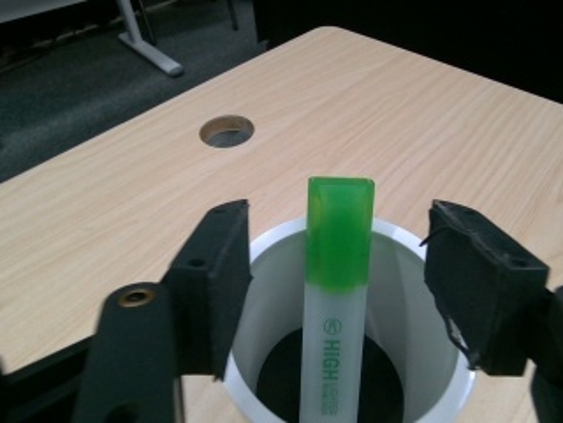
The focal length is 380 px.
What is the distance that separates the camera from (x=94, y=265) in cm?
26.1

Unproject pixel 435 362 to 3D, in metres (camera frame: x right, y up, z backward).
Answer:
(0.059, -0.057, -0.141)

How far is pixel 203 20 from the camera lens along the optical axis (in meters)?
2.152

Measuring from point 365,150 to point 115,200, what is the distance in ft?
0.676

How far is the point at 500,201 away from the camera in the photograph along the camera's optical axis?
280mm

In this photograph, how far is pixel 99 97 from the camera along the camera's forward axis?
5.305 feet

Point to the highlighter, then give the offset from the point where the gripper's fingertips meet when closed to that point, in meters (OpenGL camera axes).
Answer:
(338, 265), offset (0.002, -0.011, -0.016)

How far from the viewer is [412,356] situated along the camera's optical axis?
0.559 ft

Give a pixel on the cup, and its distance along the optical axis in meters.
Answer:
(414, 351), 0.168 meters

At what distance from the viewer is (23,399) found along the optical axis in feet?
0.207

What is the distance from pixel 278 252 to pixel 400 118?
0.260 meters

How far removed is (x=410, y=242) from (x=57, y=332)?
8.19 inches

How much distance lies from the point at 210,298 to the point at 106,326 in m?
0.018

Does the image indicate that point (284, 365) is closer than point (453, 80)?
Yes

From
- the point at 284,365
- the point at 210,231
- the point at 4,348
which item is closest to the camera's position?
the point at 210,231

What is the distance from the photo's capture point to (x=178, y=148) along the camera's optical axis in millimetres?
342

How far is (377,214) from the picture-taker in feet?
0.911

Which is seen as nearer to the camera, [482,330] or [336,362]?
[482,330]

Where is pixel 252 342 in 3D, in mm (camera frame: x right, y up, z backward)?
(-13, -60, -176)
